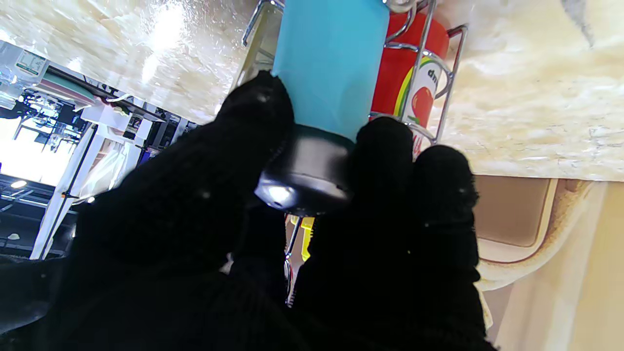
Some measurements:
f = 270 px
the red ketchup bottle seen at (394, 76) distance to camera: 5 inches
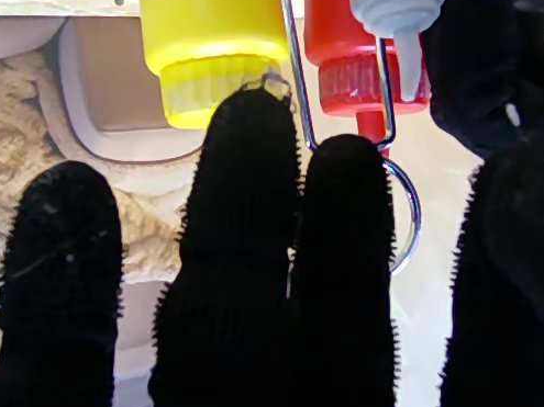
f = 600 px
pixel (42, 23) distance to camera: 17 inches
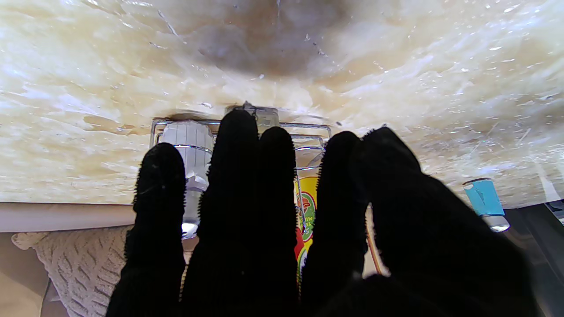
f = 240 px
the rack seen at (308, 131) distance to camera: 10 inches
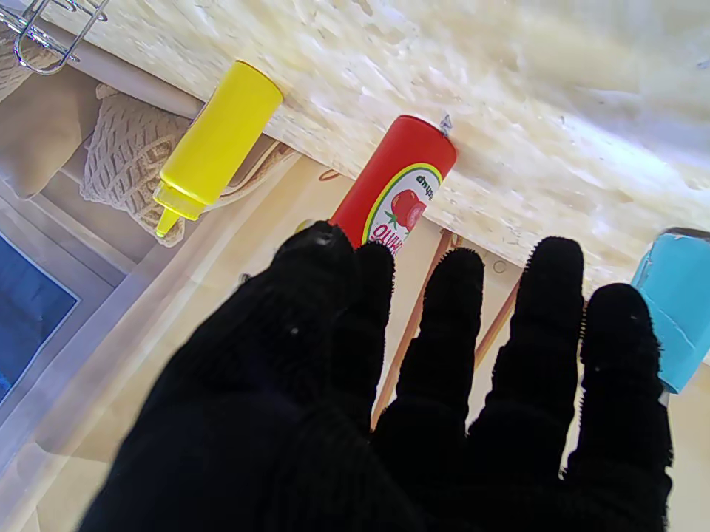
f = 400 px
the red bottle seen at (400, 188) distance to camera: 9 inches
